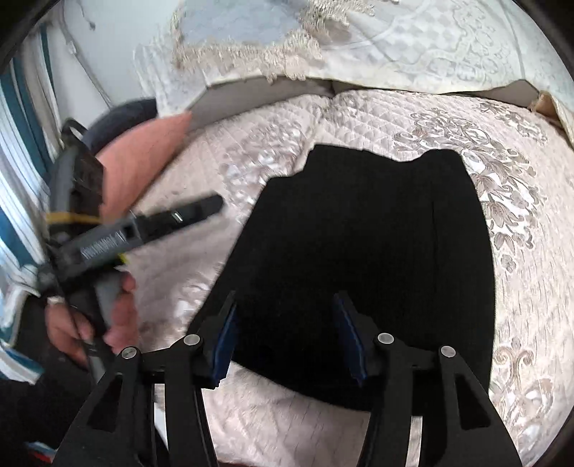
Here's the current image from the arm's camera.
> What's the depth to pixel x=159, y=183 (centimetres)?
Roughly 44.8 centimetres.
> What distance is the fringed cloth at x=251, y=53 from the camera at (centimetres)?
Roughly 38.7 centimetres.
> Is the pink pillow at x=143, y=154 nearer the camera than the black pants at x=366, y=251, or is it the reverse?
The black pants.
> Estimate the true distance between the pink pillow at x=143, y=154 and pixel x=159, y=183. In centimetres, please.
Roughly 8.6 centimetres.
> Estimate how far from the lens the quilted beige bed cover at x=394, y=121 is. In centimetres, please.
Roughly 26.6 centimetres.
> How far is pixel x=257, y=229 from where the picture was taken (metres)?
Roughly 0.211 metres.
